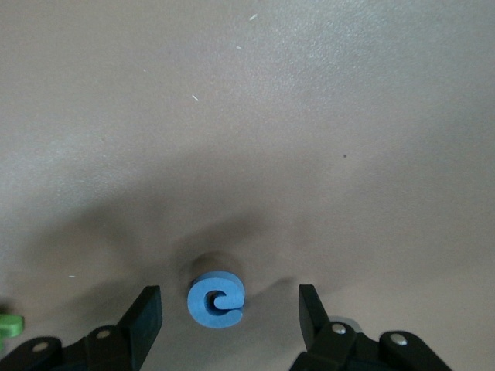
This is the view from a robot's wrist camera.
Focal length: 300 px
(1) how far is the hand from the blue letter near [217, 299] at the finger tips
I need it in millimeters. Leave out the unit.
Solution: 7
